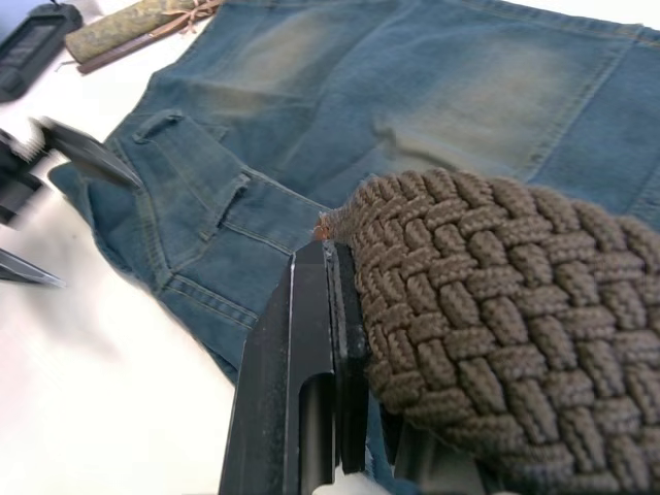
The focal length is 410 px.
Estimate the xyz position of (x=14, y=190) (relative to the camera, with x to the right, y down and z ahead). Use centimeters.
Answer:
(-20.0, -3.5, 25.6)

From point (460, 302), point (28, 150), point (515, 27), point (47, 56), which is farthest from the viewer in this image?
point (47, 56)

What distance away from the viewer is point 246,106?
394mm

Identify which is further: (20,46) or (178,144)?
(20,46)

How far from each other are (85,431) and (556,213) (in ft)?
1.044

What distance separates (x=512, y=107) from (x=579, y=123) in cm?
4.7

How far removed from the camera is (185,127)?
0.405m

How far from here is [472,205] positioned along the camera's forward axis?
0.210 ft

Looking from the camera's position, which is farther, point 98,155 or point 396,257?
point 98,155

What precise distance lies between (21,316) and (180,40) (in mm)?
387

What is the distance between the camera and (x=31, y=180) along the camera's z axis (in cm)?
26.2

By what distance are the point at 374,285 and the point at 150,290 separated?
292 millimetres

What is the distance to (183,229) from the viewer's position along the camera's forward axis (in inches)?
12.97

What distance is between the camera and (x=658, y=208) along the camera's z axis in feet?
0.761

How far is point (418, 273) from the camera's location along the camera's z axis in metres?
0.062

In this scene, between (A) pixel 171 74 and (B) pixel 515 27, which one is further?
(A) pixel 171 74

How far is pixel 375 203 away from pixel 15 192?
0.278 meters

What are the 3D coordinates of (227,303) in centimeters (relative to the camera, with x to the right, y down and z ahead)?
(-6.9, 4.0, 27.8)

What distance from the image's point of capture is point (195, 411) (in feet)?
0.838

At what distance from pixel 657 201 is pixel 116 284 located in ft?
1.268

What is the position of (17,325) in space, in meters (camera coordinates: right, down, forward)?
(-0.266, 0.069, 0.343)

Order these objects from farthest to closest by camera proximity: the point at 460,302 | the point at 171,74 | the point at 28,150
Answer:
the point at 171,74
the point at 28,150
the point at 460,302

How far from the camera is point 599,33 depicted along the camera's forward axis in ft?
1.037
